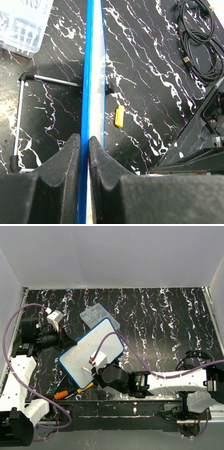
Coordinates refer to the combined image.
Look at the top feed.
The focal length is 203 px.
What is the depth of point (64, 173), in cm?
7.7
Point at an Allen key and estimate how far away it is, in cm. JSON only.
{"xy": [18, 116], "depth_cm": 31.2}
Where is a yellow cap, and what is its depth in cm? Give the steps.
Location: (119, 115)
Opposite edges: (118, 127), (120, 105)
Size in pixels = sqrt((120 - 118)^2 + (127 - 105)^2) = 22 px
Physical size ≈ 4.4 cm
Depth = focal length * physical size / size in pixels = 203 * 4.4 / 22 = 40.6 cm
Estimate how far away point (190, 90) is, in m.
0.518
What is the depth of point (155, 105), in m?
0.450
